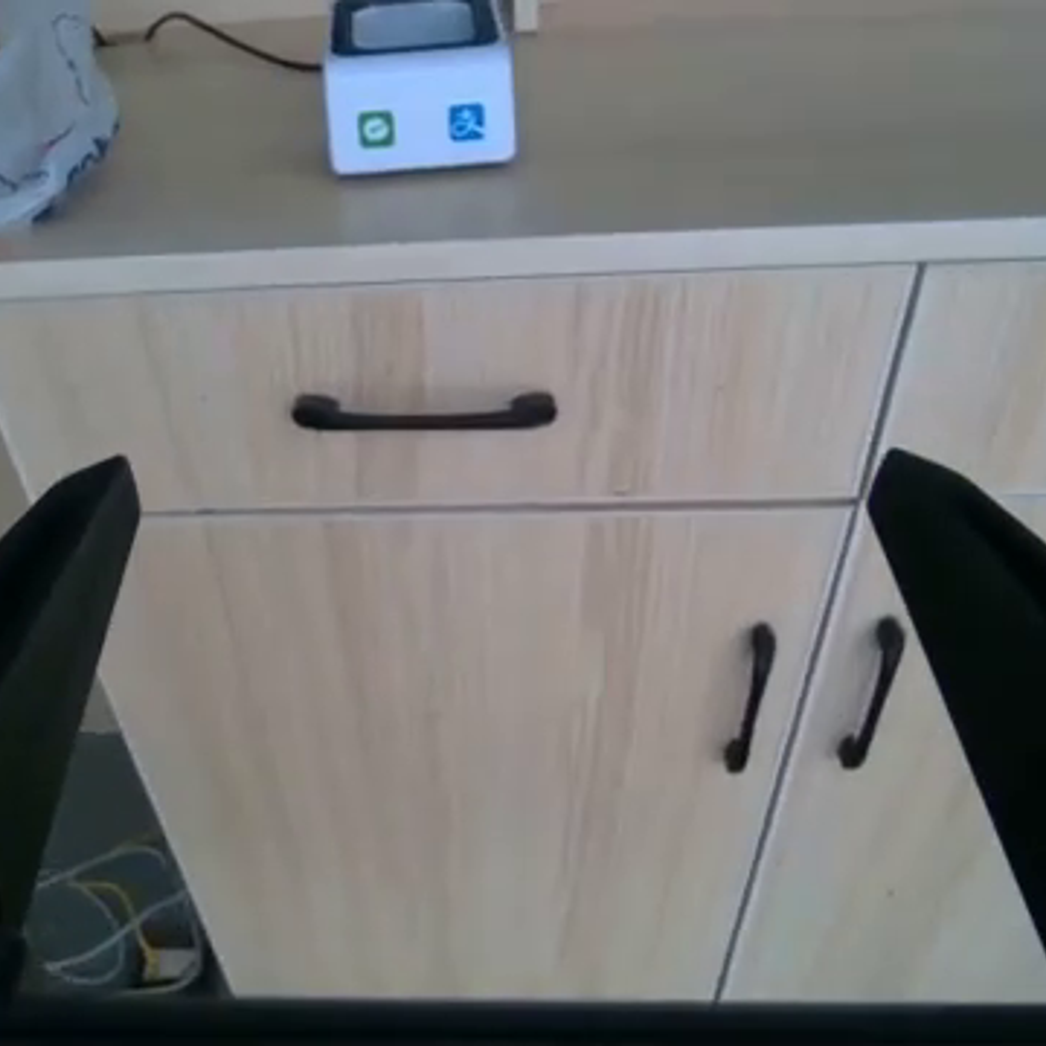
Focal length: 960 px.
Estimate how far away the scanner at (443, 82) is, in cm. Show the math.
Physical size ~ 9.1 cm
Endpoints: (324, 90), (513, 78)
Apparent size = sqrt((513 - 324)**2 + (90 - 78)**2) = 189 px
Depth = focal length * physical size / apparent size = 960 * 9.1 / 189 = 46.2 cm
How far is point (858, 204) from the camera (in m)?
0.434
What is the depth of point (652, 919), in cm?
78.5
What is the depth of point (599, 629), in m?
0.571
